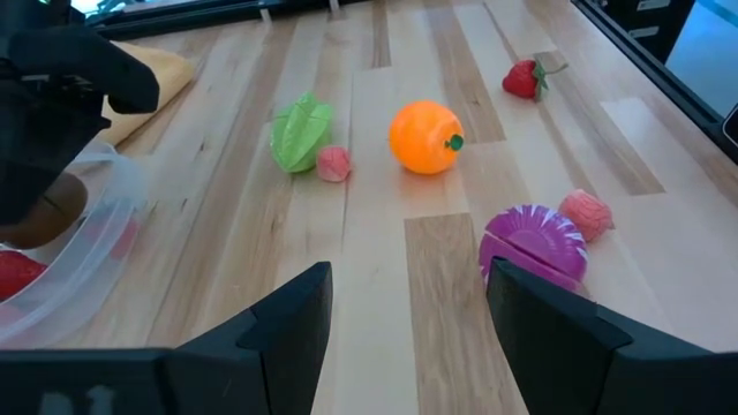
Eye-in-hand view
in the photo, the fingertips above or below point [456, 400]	Above
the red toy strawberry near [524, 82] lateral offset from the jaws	Right 12.3 cm
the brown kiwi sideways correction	Left 24.6 cm
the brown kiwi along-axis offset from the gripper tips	15.8 cm
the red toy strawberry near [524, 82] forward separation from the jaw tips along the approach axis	25.2 cm
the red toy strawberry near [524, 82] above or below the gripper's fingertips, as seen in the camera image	Above
